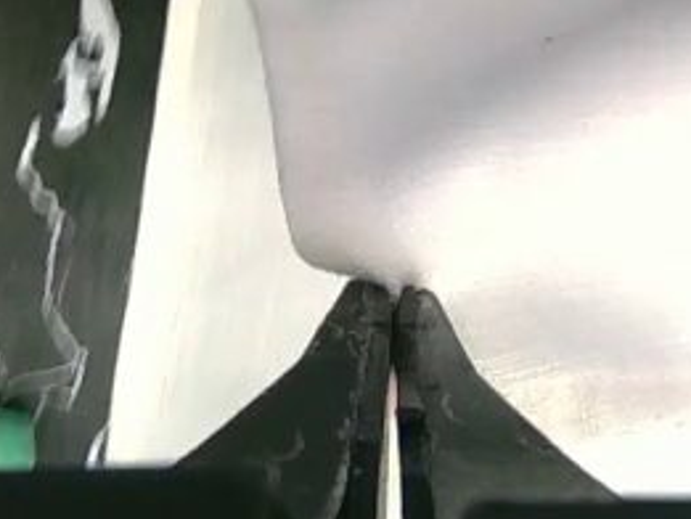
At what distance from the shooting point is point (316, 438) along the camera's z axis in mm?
90

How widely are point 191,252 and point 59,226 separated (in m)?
0.03

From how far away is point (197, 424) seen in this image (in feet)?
0.95

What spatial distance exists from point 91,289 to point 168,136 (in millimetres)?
45

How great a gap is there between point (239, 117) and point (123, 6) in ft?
0.13

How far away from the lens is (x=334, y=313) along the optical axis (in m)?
0.13

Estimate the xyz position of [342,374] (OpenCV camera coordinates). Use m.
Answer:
(0.000, 0.012, 0.106)

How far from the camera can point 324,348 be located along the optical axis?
0.380 feet

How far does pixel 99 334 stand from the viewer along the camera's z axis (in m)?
0.28

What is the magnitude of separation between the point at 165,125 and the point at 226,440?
0.618ft

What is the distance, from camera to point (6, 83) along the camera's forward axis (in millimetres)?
258

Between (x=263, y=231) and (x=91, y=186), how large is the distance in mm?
46

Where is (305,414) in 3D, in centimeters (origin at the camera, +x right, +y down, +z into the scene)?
(-0.3, 1.4, 9.6)

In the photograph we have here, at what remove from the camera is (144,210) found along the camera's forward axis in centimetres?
27.4

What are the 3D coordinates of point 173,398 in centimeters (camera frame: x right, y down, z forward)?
(-4.6, 3.7, 28.7)

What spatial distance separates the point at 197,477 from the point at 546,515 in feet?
0.04

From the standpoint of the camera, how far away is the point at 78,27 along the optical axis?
0.26 m

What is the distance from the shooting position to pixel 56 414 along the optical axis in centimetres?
28.3
